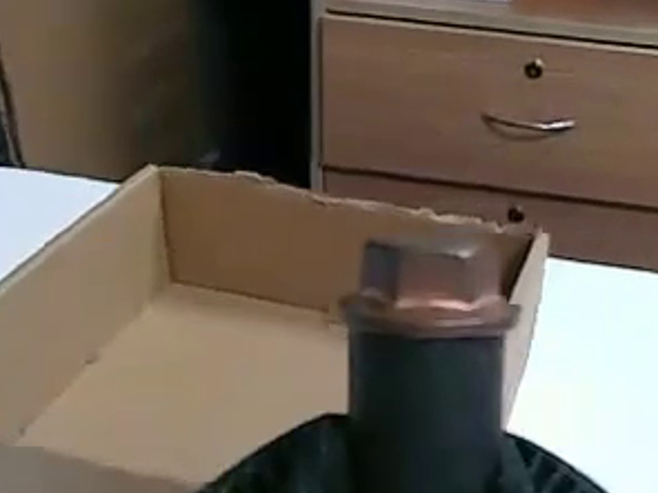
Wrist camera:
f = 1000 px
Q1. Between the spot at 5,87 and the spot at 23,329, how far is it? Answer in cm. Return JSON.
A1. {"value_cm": 97.0}

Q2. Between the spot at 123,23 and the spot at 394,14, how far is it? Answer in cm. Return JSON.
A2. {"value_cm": 46.9}

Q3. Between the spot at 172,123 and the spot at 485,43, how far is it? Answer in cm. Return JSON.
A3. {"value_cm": 64.7}

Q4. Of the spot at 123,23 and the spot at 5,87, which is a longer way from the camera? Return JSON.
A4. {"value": "spot at 123,23"}

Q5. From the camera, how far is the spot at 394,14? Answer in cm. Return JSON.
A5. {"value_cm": 114.2}

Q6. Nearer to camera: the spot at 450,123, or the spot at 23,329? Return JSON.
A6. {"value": "spot at 23,329"}

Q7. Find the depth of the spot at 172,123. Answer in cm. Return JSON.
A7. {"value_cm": 161.3}

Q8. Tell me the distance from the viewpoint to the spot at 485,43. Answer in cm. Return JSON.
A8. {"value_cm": 111.7}

